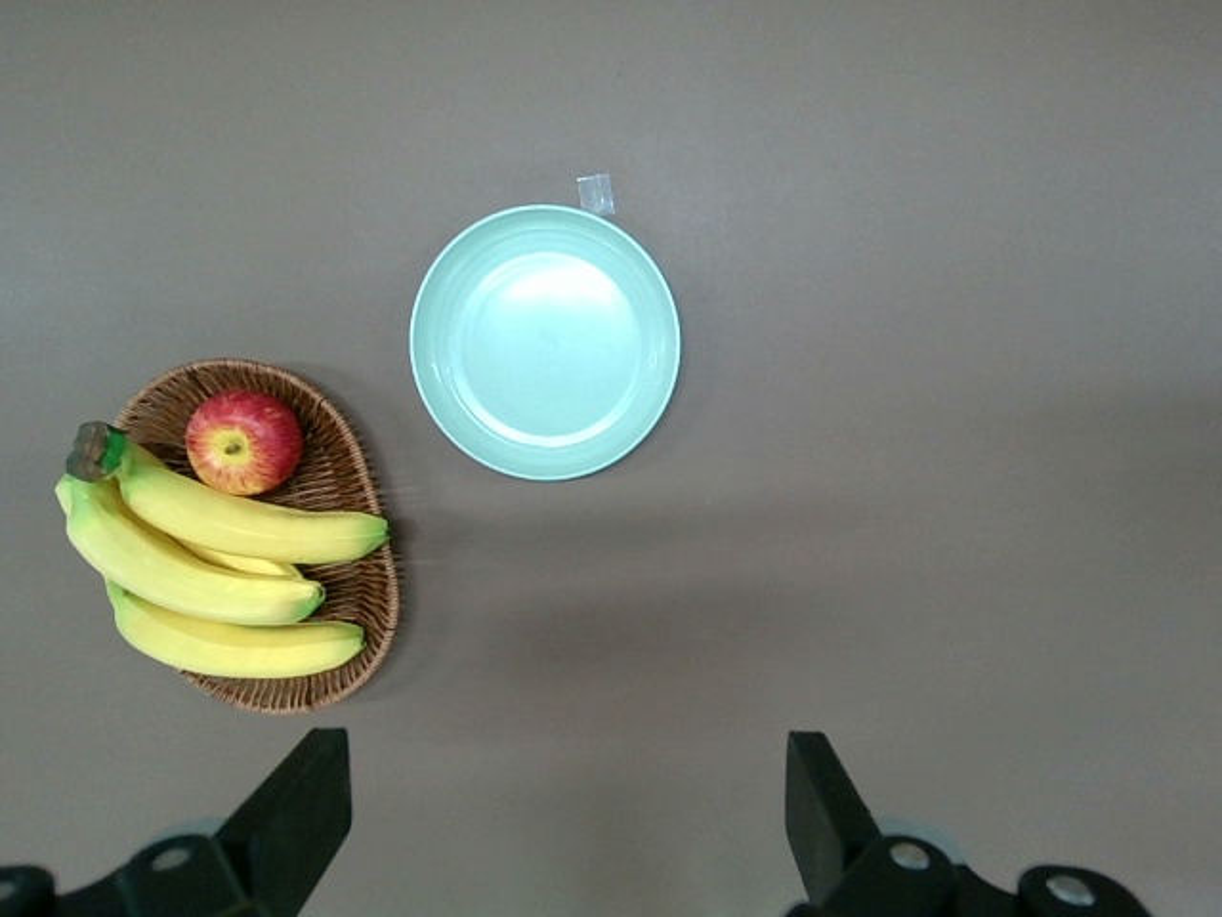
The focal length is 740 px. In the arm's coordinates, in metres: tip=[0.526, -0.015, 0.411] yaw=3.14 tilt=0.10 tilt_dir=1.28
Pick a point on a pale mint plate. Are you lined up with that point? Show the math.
Pale mint plate: pixel (545, 341)
Where the gripper would land: (618, 451)
Gap right in the picture ≈ -0.053 m
Gap up in the picture ≈ 0.082 m
Picture right, in the arm's axes = (cos(yaw), sin(yaw)) = (cos(3.14), sin(3.14)) = (-1.000, 0.002)
Picture up, in the arm's axes = (-sin(yaw), cos(yaw)) = (-0.002, -1.000)
Move = gap right * picture right + gap up * picture up = -0.053 * (-1.000, 0.002) + 0.082 * (-0.002, -1.000) = (0.053, -0.082) m
New position = tip + move = (0.526, -0.015) + (0.053, -0.082) = (0.579, -0.097) m
Length of the move = sqrt(0.053^2 + (-0.082)^2) = 0.098 m
Lined up (within 0.02 m)? 0.098 >= 0.02, so no
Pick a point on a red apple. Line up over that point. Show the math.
Red apple: pixel (243, 442)
Where the gripper would land: (618, 451)
Gap right in the picture ≈ -0.259 m
Gap up in the picture ≈ 0.020 m
Picture right, in the arm's axes = (cos(yaw), sin(yaw)) = (cos(3.14), sin(3.14)) = (-1.000, 0.002)
Picture up, in the arm's axes = (-sin(yaw), cos(yaw)) = (-0.002, -1.000)
Move = gap right * picture right + gap up * picture up = -0.259 * (-1.000, 0.002) + 0.020 * (-0.002, -1.000) = (0.259, -0.021) m
New position = tip + move = (0.526, -0.015) + (0.259, -0.021) = (0.785, -0.036) m
Length of the move = sqrt(0.259^2 + (-0.021)^2) = 0.260 m
Already lined up (within 0.02 m)? 0.260 >= 0.02, so no
